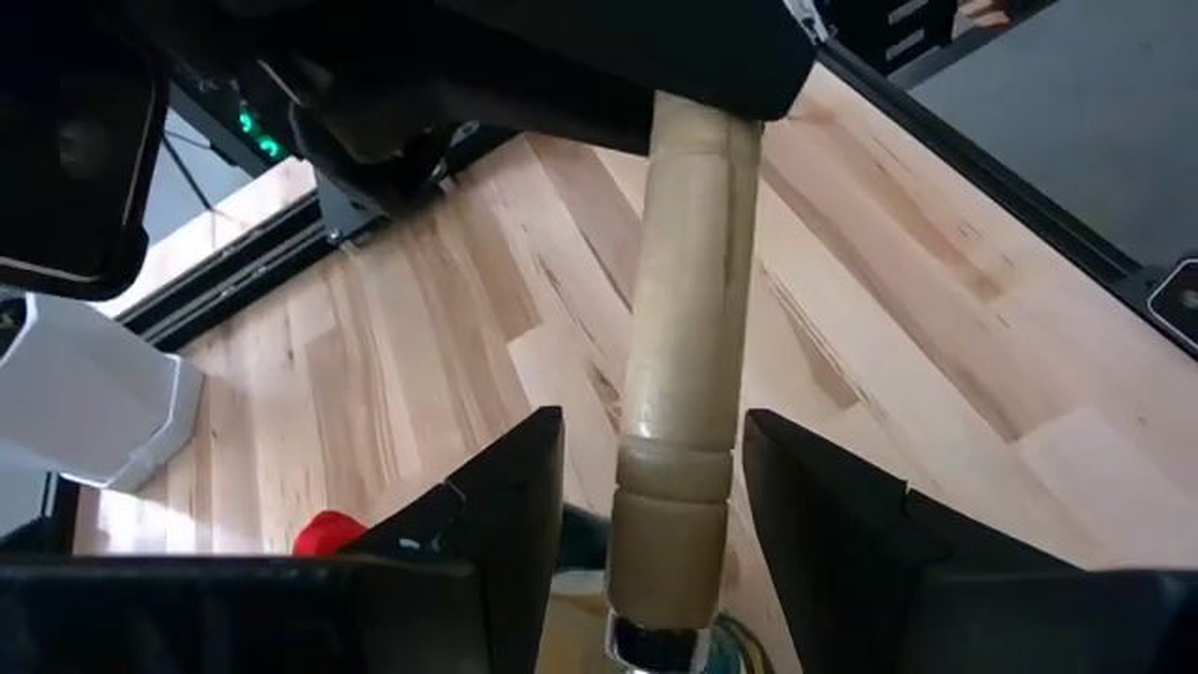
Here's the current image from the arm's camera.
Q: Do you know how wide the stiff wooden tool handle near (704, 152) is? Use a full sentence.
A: The stiff wooden tool handle near (704, 152) has a width of 1.6 centimetres.
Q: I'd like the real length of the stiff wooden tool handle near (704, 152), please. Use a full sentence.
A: From one end to the other, the stiff wooden tool handle near (704, 152) is roughly 7.2 centimetres.
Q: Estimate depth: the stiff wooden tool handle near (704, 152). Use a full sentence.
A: The z-distance from the camera to the stiff wooden tool handle near (704, 152) is 8.5 centimetres.
